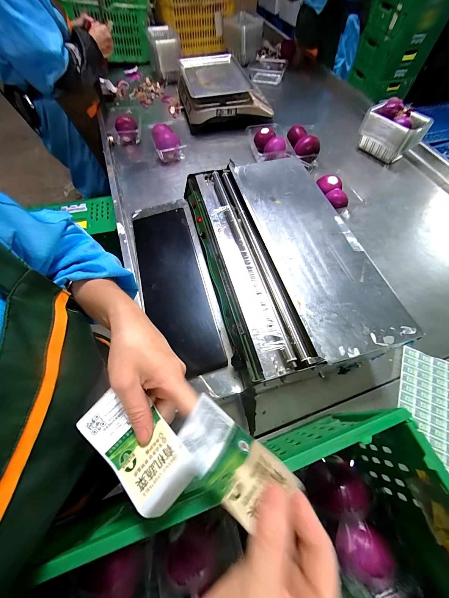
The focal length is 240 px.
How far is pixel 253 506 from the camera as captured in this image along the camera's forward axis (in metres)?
0.166

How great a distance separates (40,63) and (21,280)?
1.024 m

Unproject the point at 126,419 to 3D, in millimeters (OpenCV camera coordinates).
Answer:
(-92, 113, 222)

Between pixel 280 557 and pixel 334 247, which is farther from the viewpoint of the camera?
pixel 334 247

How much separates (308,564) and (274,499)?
0.124 feet

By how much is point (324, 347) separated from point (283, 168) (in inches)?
16.95

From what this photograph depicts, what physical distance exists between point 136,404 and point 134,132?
0.975m

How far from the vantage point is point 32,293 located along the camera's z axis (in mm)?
219

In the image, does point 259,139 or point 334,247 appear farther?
point 259,139

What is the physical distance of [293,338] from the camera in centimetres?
37.1

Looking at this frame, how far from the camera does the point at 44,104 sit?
90.9cm

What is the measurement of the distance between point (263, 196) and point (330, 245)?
0.188m

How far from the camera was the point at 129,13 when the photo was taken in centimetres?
113.1

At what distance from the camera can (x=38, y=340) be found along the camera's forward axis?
0.213 metres

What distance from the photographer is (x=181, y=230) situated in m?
0.536

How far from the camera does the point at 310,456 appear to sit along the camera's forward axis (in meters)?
0.246

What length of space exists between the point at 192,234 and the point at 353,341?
0.385m

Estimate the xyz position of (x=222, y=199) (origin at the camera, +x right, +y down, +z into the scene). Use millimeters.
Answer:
(-4, -221, 531)

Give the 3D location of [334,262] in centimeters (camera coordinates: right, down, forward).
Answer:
(20.2, -6.8, 43.6)

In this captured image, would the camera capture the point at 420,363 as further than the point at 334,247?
Yes

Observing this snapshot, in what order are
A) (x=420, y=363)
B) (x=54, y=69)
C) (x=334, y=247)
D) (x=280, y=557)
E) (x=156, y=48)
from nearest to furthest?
1. (x=280, y=557)
2. (x=334, y=247)
3. (x=420, y=363)
4. (x=54, y=69)
5. (x=156, y=48)

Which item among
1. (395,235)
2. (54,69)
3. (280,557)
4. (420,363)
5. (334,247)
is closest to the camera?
(280,557)

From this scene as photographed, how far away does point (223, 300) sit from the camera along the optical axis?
45.1 cm
